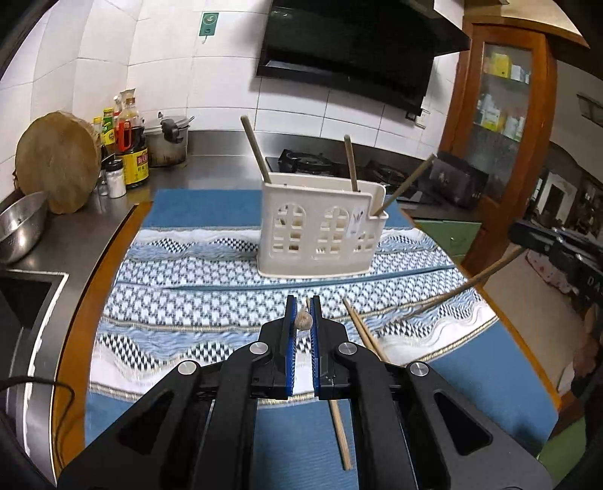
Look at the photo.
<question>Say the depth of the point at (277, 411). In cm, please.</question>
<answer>19.0</answer>
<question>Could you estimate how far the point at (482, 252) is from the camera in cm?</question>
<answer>105.0</answer>
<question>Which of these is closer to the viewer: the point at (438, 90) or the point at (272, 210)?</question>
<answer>point at (272, 210)</answer>
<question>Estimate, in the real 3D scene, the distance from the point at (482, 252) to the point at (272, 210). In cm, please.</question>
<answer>131.3</answer>
